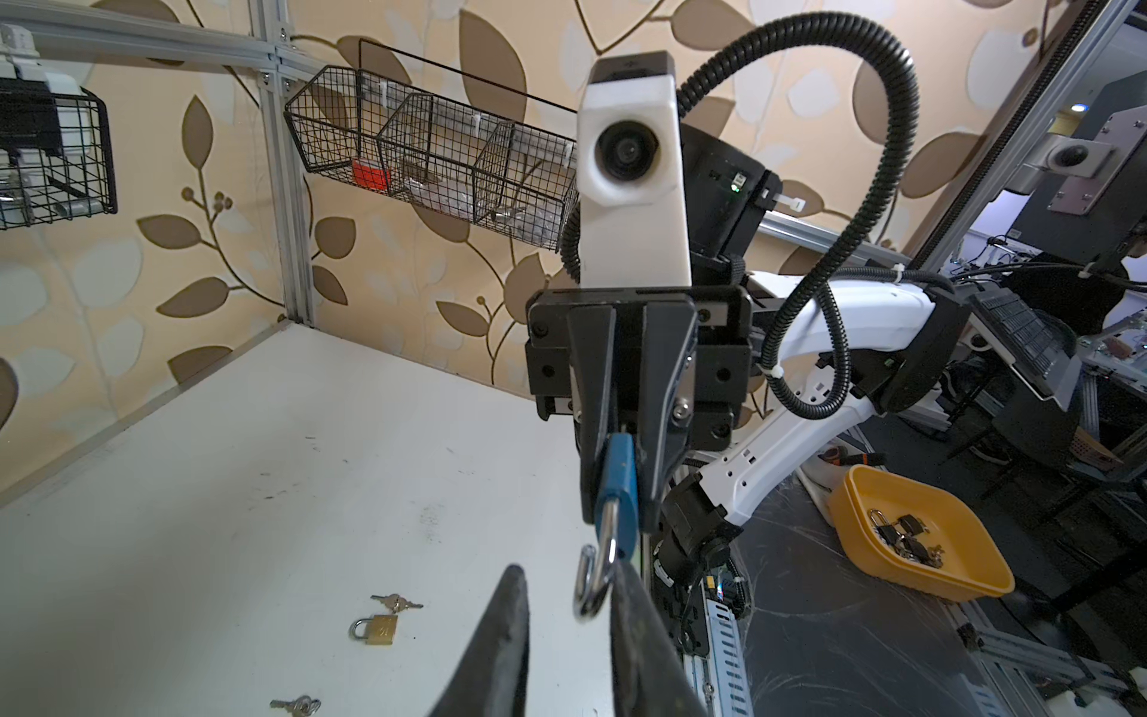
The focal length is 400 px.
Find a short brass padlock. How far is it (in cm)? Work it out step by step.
Pixel: (380, 623)
Edges: (349, 629), (395, 629)
Apparent span = 395 − 349 = 46 px
Physical span ≈ 4.6 cm
Depth = focal length × physical span / apparent span = 400 × 4.6 / 46 = 40.0 cm
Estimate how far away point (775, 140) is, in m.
0.576
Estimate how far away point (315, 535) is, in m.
0.476
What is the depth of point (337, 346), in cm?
74.8
